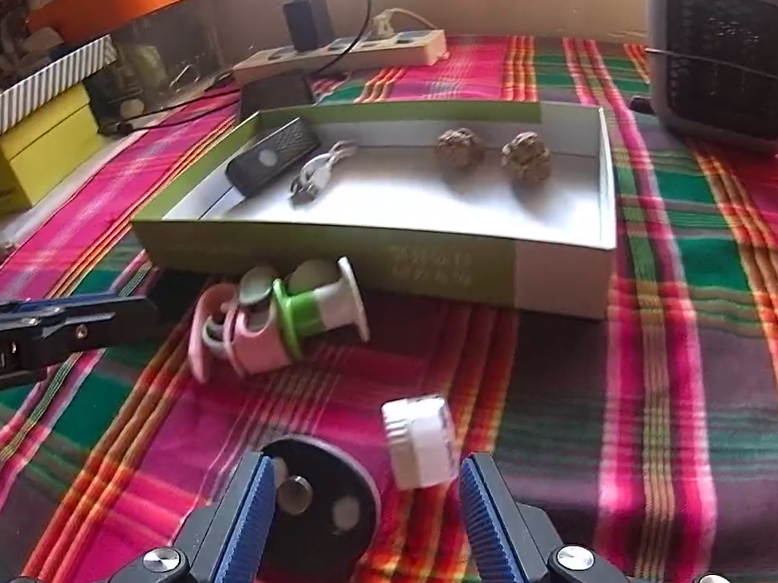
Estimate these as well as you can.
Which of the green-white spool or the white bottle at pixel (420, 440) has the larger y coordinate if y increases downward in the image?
the white bottle

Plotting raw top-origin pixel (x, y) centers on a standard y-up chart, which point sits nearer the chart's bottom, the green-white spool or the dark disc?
the green-white spool

